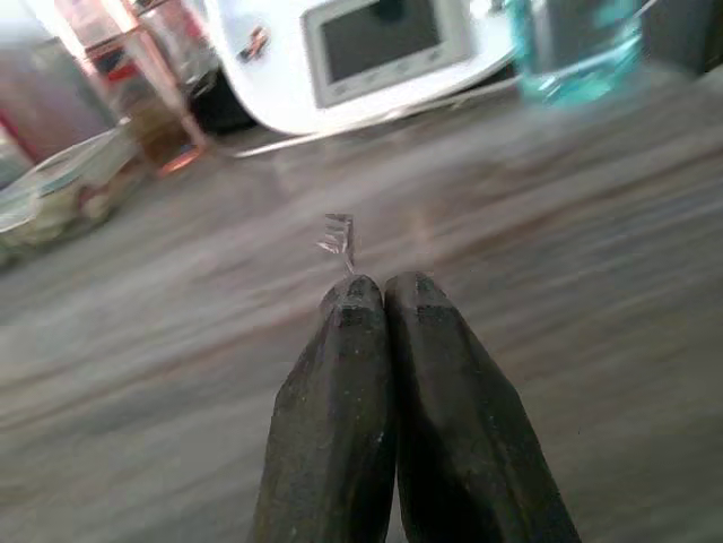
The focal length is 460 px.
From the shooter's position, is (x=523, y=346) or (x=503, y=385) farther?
(x=523, y=346)

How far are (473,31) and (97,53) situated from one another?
0.382 meters

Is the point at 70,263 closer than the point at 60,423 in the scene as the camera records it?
No

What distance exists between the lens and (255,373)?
0.572 ft

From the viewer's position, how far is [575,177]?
7.50 inches

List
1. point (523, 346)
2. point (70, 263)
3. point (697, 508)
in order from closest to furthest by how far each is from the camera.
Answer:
point (697, 508) < point (523, 346) < point (70, 263)

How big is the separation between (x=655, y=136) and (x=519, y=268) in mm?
92

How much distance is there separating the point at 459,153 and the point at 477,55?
0.340ft

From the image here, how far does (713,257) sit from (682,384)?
4.8cm

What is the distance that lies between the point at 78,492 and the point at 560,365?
0.171 m

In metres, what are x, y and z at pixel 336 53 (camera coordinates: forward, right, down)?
(0.333, -0.019, -0.154)

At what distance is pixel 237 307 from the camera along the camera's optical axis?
212mm

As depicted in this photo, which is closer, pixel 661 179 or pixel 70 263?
pixel 661 179

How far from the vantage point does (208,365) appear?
7.41 inches

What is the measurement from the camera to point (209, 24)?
1.223 feet

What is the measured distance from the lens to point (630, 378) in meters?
0.119

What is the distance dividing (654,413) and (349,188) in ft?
0.616

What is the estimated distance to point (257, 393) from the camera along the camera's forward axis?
0.167 m

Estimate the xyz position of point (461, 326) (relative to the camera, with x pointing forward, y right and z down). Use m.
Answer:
(0.073, 0.016, 0.010)

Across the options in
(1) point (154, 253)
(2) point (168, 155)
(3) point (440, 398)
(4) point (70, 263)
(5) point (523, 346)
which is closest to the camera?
(3) point (440, 398)

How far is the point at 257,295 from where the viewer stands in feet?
0.698

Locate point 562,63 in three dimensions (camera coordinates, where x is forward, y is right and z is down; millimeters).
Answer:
(268, 119, -118)

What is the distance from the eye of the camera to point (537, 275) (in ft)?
0.517
